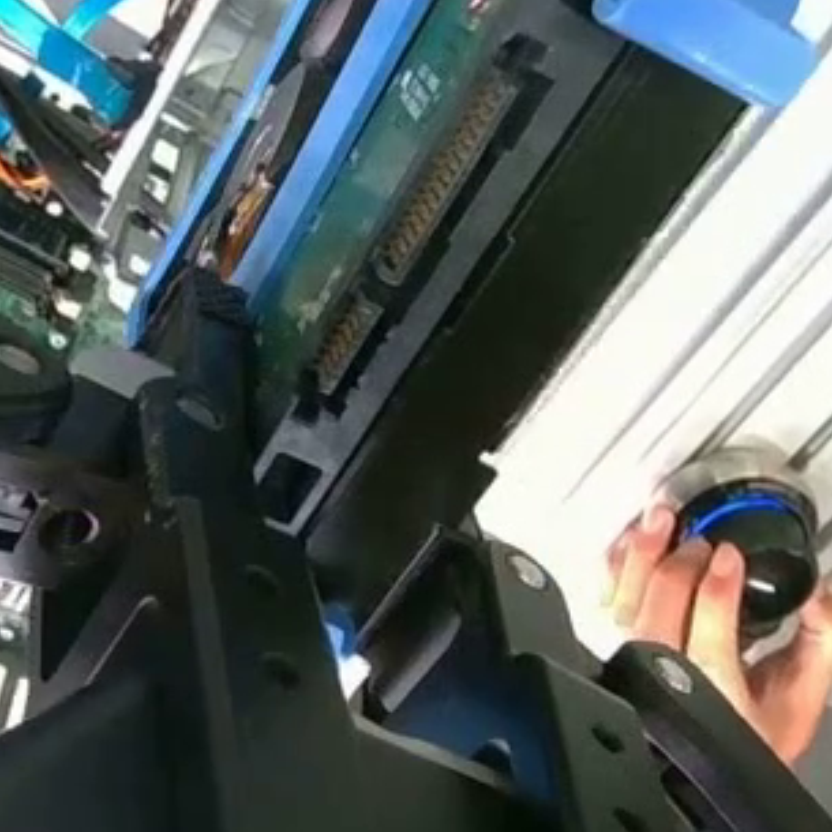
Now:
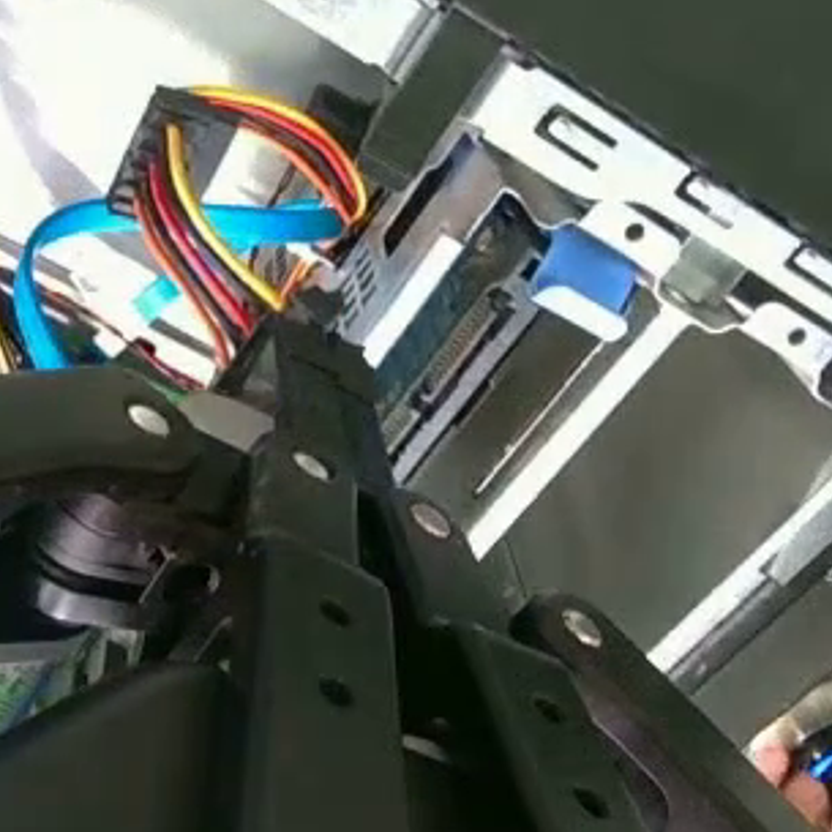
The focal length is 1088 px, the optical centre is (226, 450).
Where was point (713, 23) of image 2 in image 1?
out of view
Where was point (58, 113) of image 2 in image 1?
out of view
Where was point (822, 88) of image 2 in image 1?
out of view
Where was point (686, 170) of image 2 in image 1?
out of view
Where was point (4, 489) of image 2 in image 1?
on the gripper
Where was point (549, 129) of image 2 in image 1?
out of view
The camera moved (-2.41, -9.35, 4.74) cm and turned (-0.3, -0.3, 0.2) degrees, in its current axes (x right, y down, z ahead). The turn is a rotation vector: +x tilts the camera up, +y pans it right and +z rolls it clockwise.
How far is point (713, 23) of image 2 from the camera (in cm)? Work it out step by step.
Same point in image 1: out of view, so can't triangulate
Depth by eye ≈ 14.2 cm
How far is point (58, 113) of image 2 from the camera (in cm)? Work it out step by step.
Same point in image 1: out of view, so can't triangulate
Depth by eye ≈ 32.3 cm
